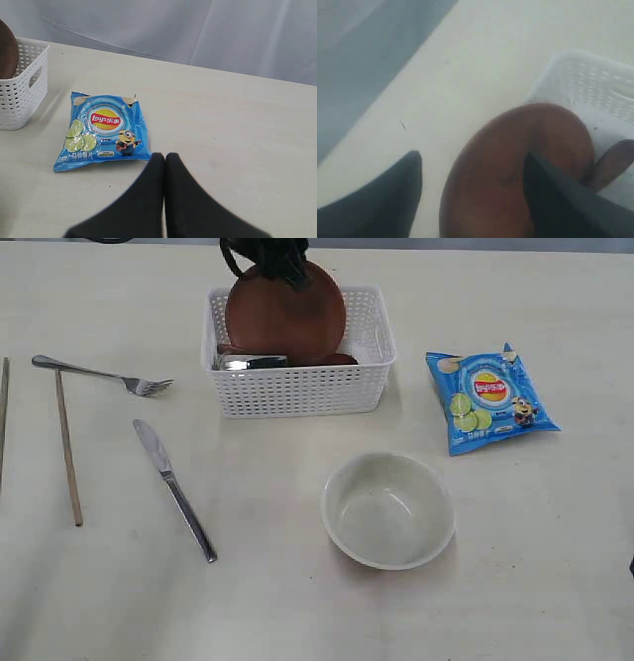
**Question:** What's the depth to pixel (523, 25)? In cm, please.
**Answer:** 33.3 cm

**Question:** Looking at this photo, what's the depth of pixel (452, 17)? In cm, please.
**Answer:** 38.9 cm

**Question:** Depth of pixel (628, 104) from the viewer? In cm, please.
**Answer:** 22.2 cm

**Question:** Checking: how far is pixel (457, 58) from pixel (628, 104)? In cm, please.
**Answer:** 22.4 cm

